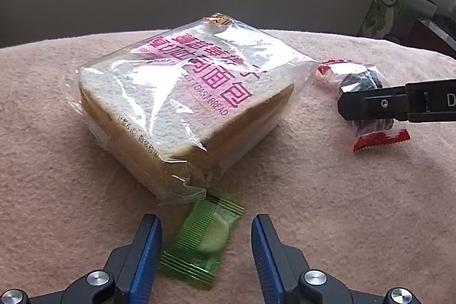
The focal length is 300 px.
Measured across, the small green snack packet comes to 2 cm.
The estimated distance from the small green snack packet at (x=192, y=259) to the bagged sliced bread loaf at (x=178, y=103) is 7 cm.
